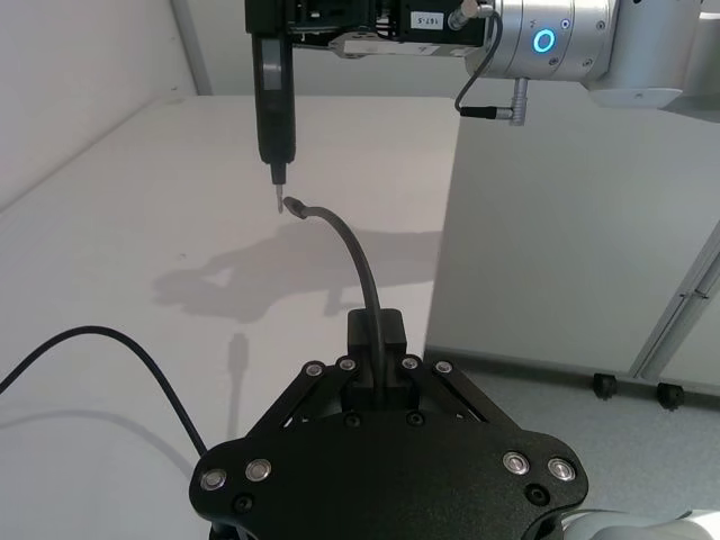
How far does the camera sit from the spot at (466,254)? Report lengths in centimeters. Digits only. 94.0
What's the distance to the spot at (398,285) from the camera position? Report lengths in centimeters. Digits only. 36.5
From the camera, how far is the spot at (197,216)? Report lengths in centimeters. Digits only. 46.4
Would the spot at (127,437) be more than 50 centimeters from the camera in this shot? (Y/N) N.
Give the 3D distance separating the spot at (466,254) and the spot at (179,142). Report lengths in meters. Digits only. 0.596
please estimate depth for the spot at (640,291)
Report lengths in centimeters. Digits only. 89.7
